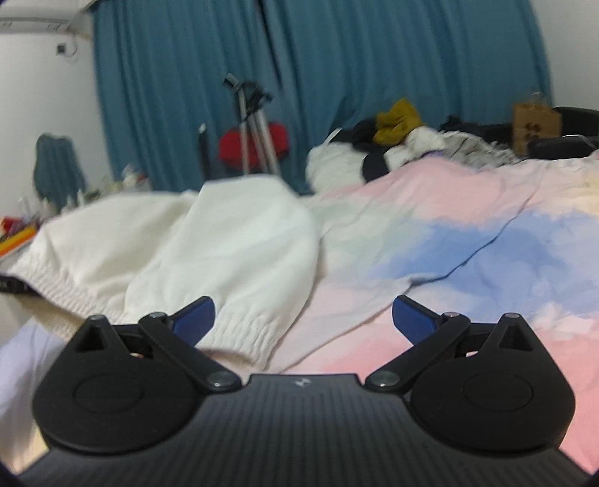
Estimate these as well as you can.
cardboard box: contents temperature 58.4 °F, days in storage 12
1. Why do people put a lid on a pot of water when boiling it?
A lid keeps the heat in, so the water boils sooner.
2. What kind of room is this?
It looks like a bedroom, seen from over a bed.
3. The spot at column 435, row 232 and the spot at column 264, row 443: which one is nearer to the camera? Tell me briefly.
Should be the spot at column 264, row 443.
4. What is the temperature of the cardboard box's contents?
58.4 °F
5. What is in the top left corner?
It looks like a wall-mounted air conditioner.
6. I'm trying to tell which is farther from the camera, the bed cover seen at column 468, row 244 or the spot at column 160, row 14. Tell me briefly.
I'd go with the spot at column 160, row 14.
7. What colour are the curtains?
The curtains are teal blue.
